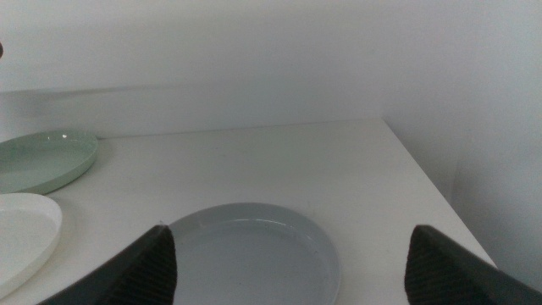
depth of the spot at 372,257
=> About 36.2 centimetres.
How far do you reckon the spot at 487,116 is from the white bowl seen at 20,233?
=> About 65.1 centimetres.
How far into the scene is the white bowl seen at 20,233, counting from the camera?
=> About 41.7 centimetres.
